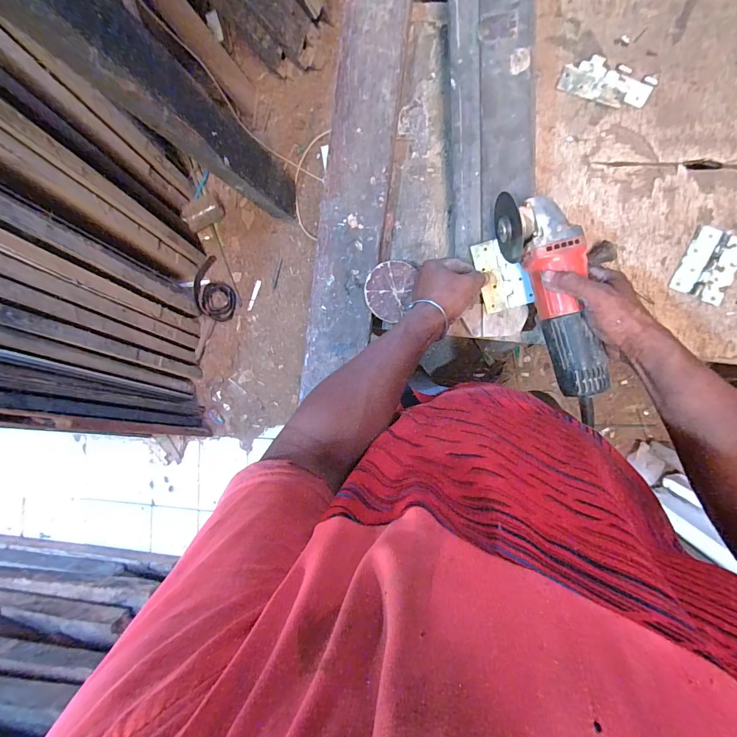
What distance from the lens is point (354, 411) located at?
0.351 metres

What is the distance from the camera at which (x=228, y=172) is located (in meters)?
0.950

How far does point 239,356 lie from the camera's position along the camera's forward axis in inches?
53.47

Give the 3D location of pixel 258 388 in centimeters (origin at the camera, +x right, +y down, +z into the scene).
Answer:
(-41.1, 7.4, 138.2)

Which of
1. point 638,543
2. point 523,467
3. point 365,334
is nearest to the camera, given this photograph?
point 638,543

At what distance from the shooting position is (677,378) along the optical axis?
0.357 m

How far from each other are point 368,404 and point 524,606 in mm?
223

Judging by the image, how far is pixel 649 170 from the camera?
1.780 feet

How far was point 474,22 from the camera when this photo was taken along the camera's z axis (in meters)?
0.485

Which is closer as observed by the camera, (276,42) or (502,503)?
(502,503)

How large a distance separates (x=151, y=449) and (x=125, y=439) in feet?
0.585

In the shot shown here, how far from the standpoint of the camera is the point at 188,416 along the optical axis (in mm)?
1290

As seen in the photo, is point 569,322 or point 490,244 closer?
point 569,322

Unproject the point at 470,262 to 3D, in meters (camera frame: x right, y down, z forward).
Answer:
(0.144, -0.150, 0.526)

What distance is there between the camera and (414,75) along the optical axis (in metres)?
0.587

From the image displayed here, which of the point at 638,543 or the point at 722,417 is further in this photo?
the point at 722,417

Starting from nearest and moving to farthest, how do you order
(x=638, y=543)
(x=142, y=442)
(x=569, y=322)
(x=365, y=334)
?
(x=638, y=543)
(x=569, y=322)
(x=365, y=334)
(x=142, y=442)

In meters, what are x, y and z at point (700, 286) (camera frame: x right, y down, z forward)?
(0.477, -0.118, 0.534)

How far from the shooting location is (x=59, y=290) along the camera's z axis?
83.4cm

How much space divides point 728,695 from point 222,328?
1.401 m

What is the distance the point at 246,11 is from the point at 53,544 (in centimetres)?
202.2

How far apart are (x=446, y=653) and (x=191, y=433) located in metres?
1.435

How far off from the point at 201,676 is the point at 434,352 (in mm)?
1144
